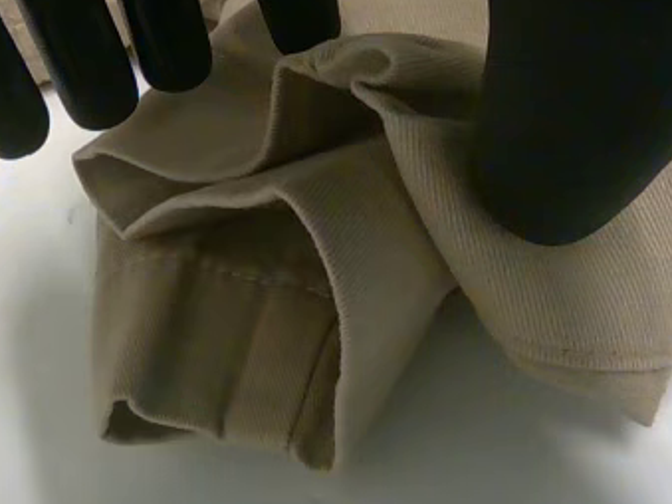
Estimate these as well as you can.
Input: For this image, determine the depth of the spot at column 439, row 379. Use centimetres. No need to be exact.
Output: I'd say 15 cm.
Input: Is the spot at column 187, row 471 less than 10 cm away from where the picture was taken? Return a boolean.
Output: false
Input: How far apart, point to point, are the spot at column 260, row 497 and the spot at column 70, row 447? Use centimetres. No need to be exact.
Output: approx 4 cm
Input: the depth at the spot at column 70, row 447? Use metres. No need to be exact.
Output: Its depth is about 0.15 m.
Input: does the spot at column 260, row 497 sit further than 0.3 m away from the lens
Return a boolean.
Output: false
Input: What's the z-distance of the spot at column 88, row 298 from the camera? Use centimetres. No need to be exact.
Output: That's 18 cm.
